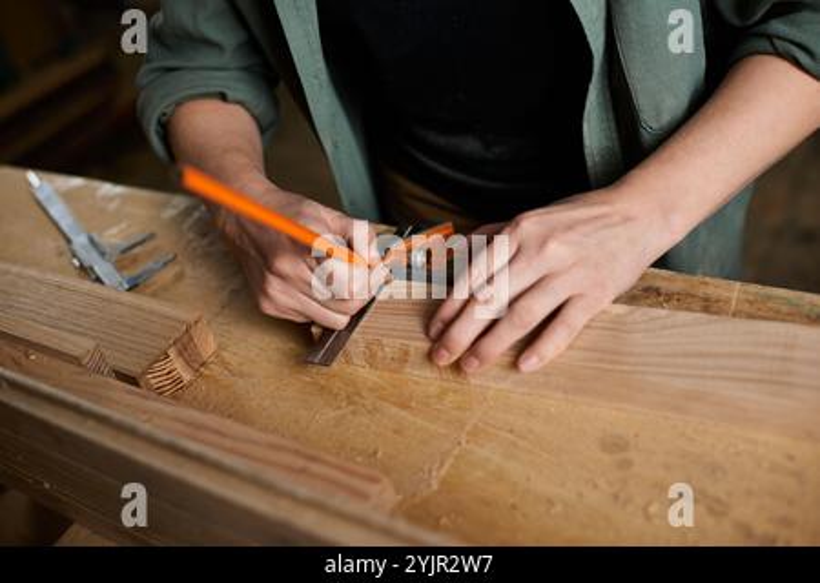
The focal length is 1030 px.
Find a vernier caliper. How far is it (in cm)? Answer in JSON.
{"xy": [92, 245], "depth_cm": 95.8}
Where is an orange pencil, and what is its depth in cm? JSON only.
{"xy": [261, 214], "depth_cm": 68.5}
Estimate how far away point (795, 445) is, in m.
0.675
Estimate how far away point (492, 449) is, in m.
0.704
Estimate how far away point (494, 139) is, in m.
0.999
